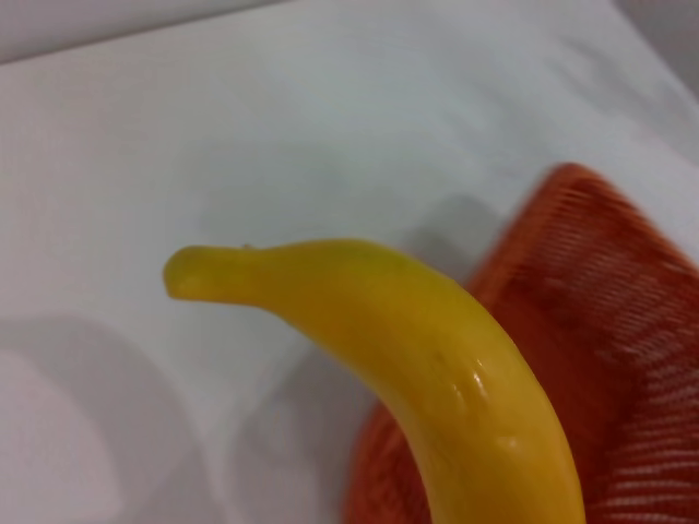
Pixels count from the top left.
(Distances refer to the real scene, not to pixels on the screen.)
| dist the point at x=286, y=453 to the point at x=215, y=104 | 23 cm |
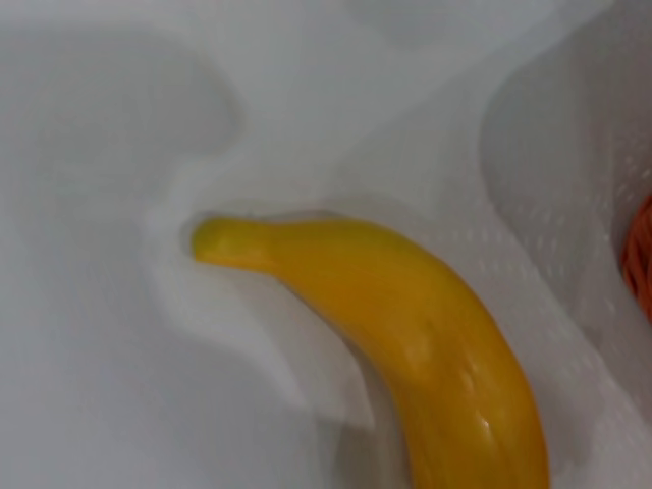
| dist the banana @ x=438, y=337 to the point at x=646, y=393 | 10 cm |
